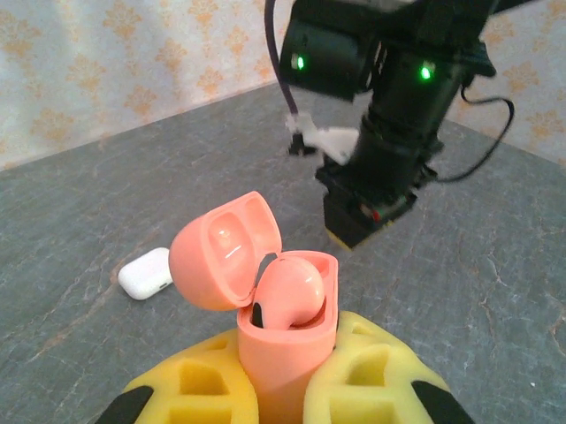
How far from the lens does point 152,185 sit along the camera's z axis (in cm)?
48.0

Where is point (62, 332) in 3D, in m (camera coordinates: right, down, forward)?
(-0.198, 0.110, 0.315)

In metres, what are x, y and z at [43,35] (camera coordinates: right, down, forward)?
(-0.311, -0.234, 0.456)

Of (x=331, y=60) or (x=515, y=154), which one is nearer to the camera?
(x=331, y=60)

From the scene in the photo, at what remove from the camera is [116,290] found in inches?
13.83

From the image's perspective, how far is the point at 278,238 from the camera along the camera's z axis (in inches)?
4.50

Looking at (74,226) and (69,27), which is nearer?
(74,226)

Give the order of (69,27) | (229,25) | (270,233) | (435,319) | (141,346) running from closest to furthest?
(270,233)
(141,346)
(435,319)
(69,27)
(229,25)

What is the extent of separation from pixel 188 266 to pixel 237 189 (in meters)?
0.420

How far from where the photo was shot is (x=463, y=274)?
1.287 feet

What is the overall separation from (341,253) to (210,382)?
34.8 cm

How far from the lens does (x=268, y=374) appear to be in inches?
2.61

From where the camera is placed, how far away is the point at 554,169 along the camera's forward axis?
1.862 ft

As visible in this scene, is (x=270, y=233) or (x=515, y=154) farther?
(x=515, y=154)

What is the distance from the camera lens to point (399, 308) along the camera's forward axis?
1.160 ft

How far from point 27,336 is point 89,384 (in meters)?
0.082

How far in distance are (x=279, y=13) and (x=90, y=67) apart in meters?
0.390

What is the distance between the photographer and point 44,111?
499 millimetres

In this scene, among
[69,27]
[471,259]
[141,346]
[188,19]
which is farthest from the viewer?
[188,19]

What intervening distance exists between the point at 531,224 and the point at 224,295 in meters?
0.529

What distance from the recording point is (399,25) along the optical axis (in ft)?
0.715

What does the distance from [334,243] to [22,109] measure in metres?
0.464

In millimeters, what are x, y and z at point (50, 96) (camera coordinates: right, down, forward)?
(-327, -167, 495)
